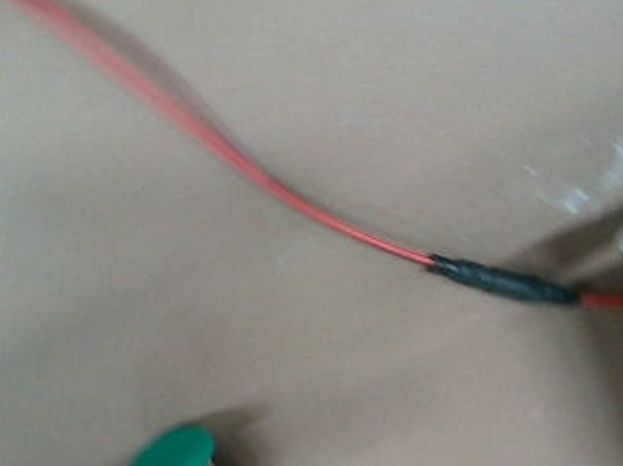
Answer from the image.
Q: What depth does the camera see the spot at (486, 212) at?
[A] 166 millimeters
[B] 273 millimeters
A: [B]
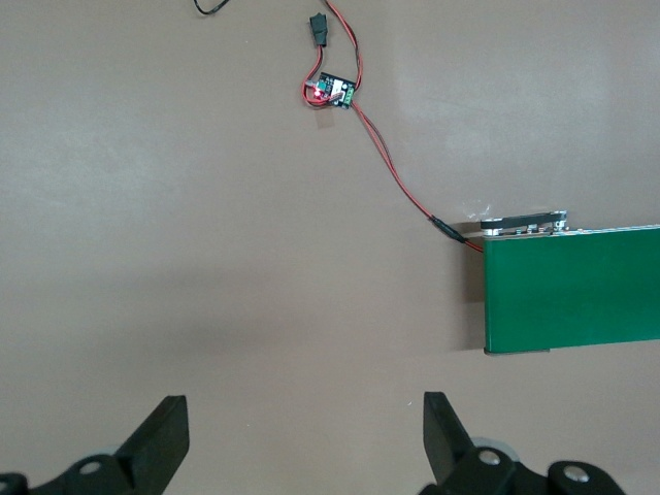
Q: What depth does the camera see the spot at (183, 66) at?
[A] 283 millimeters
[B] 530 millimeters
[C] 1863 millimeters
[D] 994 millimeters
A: [B]
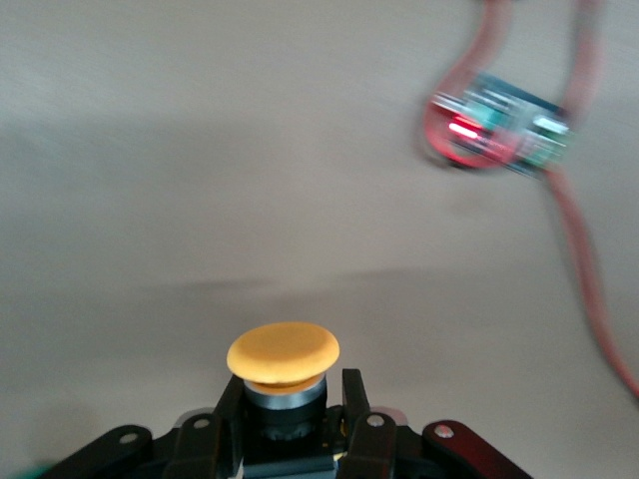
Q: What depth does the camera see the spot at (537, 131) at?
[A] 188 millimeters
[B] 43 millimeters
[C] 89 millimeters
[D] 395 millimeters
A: [A]
